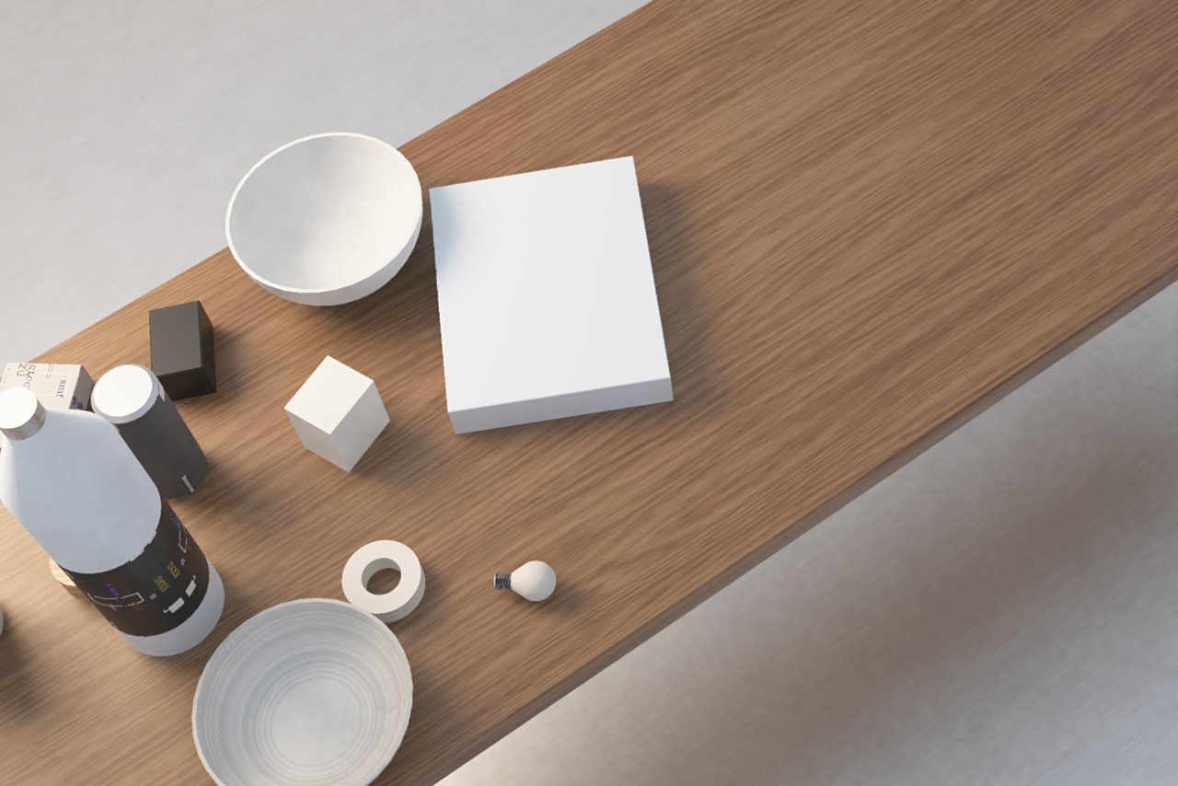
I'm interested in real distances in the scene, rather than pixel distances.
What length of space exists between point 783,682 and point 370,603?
2.508ft

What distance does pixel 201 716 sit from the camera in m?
1.223

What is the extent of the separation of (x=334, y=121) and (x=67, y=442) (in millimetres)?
1413

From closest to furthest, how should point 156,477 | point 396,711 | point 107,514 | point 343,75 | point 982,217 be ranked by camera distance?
point 107,514 → point 396,711 → point 156,477 → point 982,217 → point 343,75

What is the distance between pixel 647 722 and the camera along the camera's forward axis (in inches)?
74.94

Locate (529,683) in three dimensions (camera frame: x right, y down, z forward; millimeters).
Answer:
(-45, 220, 1252)

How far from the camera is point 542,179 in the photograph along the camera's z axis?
4.764 ft

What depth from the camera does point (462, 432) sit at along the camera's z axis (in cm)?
136.8

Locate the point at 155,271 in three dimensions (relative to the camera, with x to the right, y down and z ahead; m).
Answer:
(-0.609, -0.171, 2.318)

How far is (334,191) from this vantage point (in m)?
1.494

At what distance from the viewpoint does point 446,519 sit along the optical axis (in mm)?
1331

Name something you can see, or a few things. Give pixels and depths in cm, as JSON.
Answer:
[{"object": "bowl", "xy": [326, 218], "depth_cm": 149.5}, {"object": "bottle", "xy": [106, 525], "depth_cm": 112.1}]

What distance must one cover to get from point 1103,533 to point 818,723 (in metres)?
0.417

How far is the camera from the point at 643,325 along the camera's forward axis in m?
1.362

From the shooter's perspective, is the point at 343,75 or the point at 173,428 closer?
the point at 173,428

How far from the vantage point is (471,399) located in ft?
4.405

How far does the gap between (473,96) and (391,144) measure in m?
0.142

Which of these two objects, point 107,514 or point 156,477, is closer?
point 107,514
